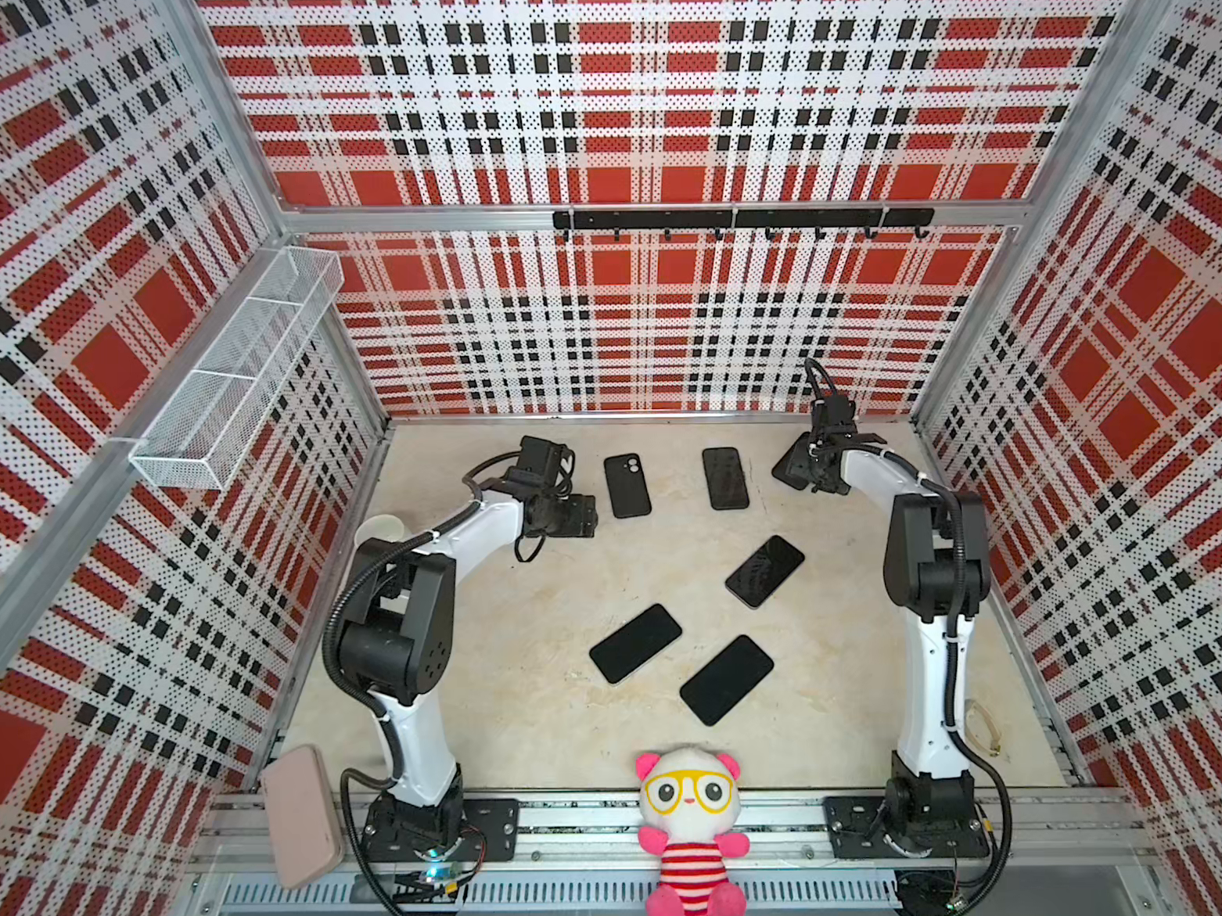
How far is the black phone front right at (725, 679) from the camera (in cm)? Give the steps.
Physical size ≈ 14.2 cm
Edge pixels: (693, 711), (757, 647)
Size in the image = √((757 - 693)² + (711 - 647)²) = 91 px
Focal length ≈ 570 px
Distance = focal length · physical size / size in the image = 570 · 14.2 / 91 = 88.9 cm
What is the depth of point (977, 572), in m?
0.621
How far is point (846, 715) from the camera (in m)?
0.846
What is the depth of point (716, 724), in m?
0.833
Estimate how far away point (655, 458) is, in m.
1.165
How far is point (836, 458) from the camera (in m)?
0.822
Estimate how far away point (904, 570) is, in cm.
62.7
